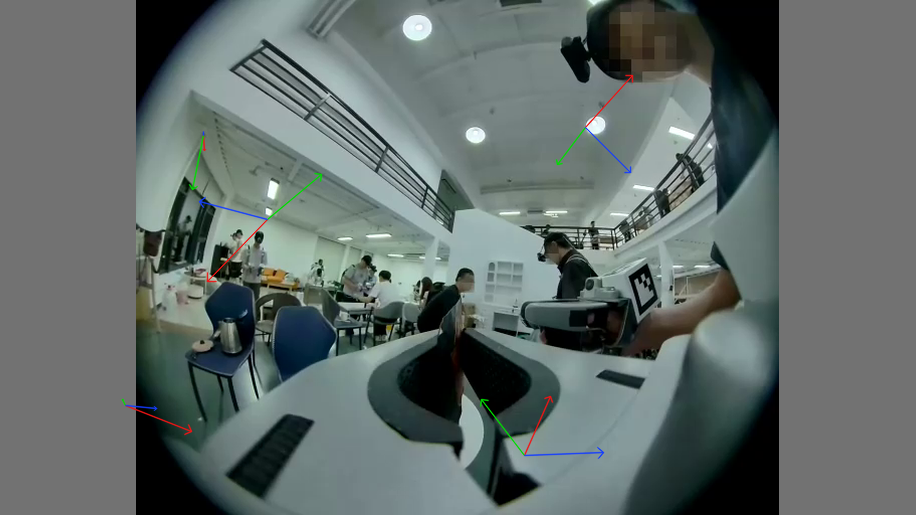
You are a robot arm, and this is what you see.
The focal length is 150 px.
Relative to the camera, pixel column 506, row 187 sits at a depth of 7.05 metres.
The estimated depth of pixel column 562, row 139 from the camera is 3.80 metres.
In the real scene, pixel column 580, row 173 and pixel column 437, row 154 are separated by 5.88 metres, point to point.
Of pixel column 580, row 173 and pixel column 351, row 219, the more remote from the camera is pixel column 580, row 173.
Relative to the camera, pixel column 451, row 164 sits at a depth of 5.08 metres.
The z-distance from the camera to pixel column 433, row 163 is 4.71 metres.
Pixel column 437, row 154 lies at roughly 4.51 metres from the camera.
